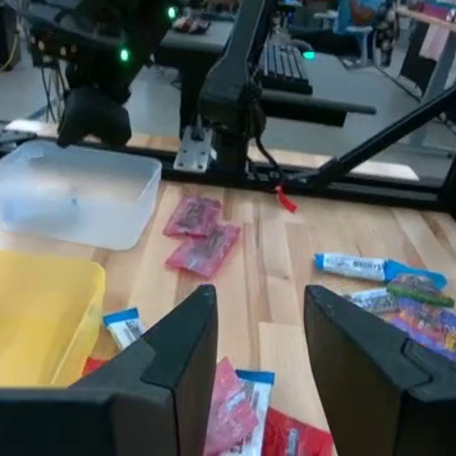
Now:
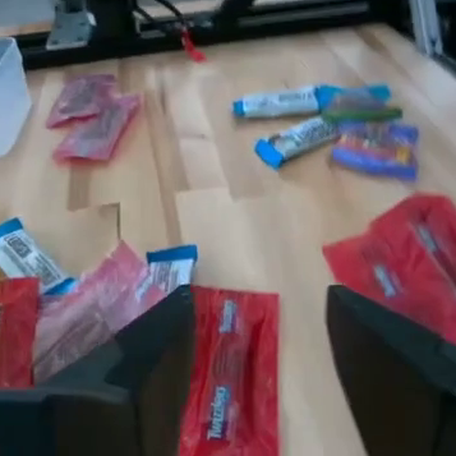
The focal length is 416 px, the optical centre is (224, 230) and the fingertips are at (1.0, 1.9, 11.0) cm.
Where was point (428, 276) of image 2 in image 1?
out of view
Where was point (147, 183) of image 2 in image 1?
[238, 307]
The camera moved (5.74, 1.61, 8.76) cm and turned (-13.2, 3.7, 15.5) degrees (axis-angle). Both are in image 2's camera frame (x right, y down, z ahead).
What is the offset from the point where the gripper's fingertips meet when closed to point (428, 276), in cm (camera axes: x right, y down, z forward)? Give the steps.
Match in image 1: out of view, so can't triangulate
Depth by eye ≈ 25.2 cm
Right of the camera = (x - centre x) * depth / focal length = (428 - 224) * 25.2 / 416 = 12.4 cm
Down from the camera = (y - centre y) * depth / focal length = (276 - 230) * 25.2 / 416 = 2.8 cm
Offset = (right, down, depth) - fingertips = (12.4, 2.8, 25.2) - (1.0, 1.9, 11.0) = (11.4, 0.9, 14.2) cm
Would the fingertips close on that exact spot? no
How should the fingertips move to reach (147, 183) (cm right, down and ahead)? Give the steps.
Match in image 1: (238, 307)
Lens distortion: small
With the camera's turn undone = (238, 307) rotated by (13.2, -3.7, -15.5) degrees = (218, 209)
Disparity in x = 218 - 147 = 71 px
Pixels from centre = 218 - 224 = -6 px
Depth = (focal length * move right - pixels from centre * move ahead) / disparity = (416 * 5.74 - (-6) * 8.76) / 71 = (2387.84 - (-52.56)) / 71 = 2440.4 / 71 = 34.4 cm
Right of the camera = (x - centre x) * depth / focal length = (147 - 224) * 34.4 / 416 = -6.4 cm
Down from the camera = (y - centre y) * depth / focal length = (183 - 230) * 34.4 / 416 = -3.9 cm
Offset = (right, down, depth) - fingertips = (-6.4, -3.9, 34.4) - (1.0, 1.9, 11.0) = (-7.4, -5.8, 23.4) cm
Would the fingertips close on that exact spot? no
